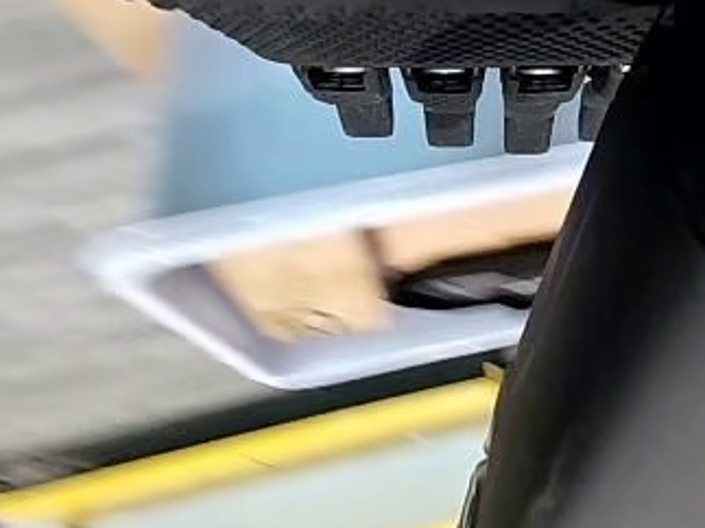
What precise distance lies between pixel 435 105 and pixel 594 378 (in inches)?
3.11

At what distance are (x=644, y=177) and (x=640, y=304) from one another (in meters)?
0.01

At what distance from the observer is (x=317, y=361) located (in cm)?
70.5

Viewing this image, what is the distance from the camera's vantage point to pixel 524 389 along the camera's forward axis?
0.247ft

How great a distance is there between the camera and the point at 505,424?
81 mm

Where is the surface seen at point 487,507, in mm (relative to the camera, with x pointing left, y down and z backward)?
(-17, 31, -86)

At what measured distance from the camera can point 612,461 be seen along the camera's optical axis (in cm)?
6.5

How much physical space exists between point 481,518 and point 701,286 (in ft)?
0.16

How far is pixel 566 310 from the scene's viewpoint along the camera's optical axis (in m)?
0.07

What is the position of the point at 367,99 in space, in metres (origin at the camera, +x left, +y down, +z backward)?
(-0.003, -0.032, -0.130)

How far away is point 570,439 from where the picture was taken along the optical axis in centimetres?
6.8

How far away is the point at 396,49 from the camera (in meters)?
0.08

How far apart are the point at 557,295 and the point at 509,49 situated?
3.2cm

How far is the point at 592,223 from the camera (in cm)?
6.0

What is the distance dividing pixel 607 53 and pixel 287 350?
0.65 meters

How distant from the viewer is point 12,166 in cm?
123.8

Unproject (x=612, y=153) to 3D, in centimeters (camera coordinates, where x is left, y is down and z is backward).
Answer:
(-2.3, -1.0, -5.6)

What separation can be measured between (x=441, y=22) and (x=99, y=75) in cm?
107.7
